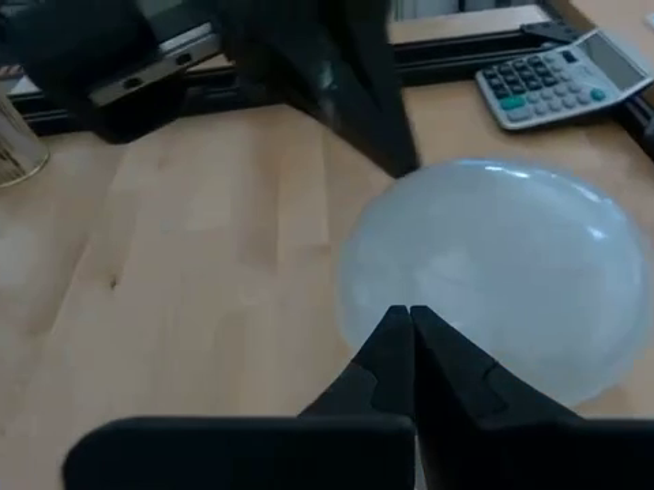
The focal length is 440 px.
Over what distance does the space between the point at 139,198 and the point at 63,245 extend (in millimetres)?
76

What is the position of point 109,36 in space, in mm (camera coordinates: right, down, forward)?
(-73, -71, 157)

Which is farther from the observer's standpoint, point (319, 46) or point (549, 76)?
point (549, 76)

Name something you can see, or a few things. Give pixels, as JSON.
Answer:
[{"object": "dome", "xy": [497, 278]}]

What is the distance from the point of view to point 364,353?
0.078 metres

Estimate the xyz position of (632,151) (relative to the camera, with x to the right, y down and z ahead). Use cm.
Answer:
(28.0, -8.6, 38.3)

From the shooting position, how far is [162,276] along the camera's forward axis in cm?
36.6

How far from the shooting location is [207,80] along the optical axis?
52.8 centimetres

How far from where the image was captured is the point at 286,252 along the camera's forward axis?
1.195 ft

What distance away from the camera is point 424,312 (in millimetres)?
101

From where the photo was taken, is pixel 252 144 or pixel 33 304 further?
pixel 252 144

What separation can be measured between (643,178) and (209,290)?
375mm

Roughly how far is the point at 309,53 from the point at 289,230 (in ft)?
0.763

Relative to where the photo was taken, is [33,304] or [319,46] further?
[33,304]

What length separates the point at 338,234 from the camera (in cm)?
36.9

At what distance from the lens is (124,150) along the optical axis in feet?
1.618

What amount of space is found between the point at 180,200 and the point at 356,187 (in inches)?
6.45

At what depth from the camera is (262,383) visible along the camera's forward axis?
293 mm
